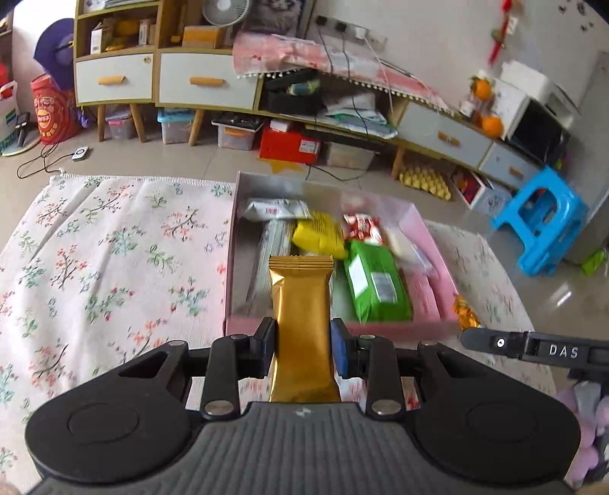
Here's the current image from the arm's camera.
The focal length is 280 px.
Question: How far is the spot at [213, 356] from where the picture was taken (meters)?
Answer: Seen from the camera, the spot at [213, 356] lies at a depth of 0.086 m.

Question: Nearer to camera: the spot at [364, 65], or the spot at [418, 192]?
Answer: Looking at the spot at [364, 65] and the spot at [418, 192], the camera sits closer to the spot at [364, 65].

Question: I want to know how far the spot at [468, 460] is from the camera. (in meters)
Answer: From where the picture was taken, the spot at [468, 460] is about 0.038 m away.

Question: How far is the spot at [492, 264] from where the picture was taken (meters)?
Answer: Along the camera's viewing axis, the spot at [492, 264] is 0.414 m out.

Question: Which of the spot at [252, 350] or the spot at [523, 233] is the shorter distance from the camera?
Answer: Looking at the spot at [252, 350] and the spot at [523, 233], the camera sits closer to the spot at [252, 350].

Question: Next, the distance between the spot at [468, 460] and the spot at [523, 233]. (in meters)
Answer: The vector from the spot at [468, 460] to the spot at [523, 233] has a length of 1.389 m.

